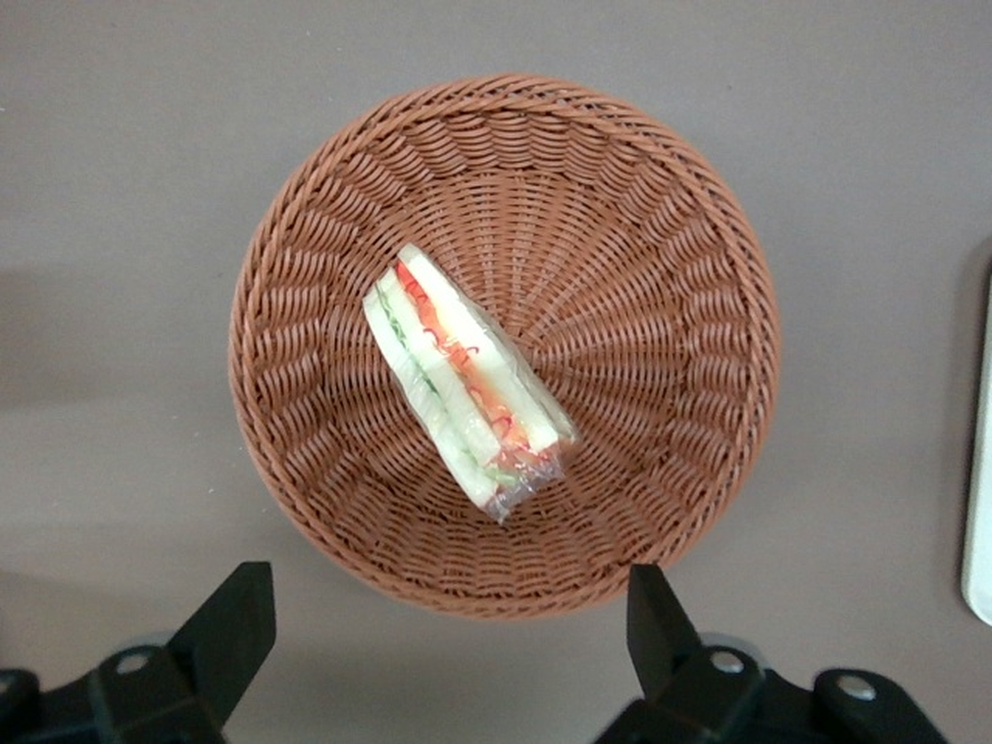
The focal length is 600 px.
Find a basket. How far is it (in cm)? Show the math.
Location: (566, 208)
Edges: (230, 347), (778, 347)
Apparent size = 778 - 230 = 548 px
True size ~ 29.0 cm
Distance from the camera = focal length * true size / apparent size = 600 * 29.0 / 548 = 31.8 cm
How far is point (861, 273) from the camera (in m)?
0.364
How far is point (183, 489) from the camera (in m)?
0.391
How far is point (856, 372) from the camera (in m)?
0.376
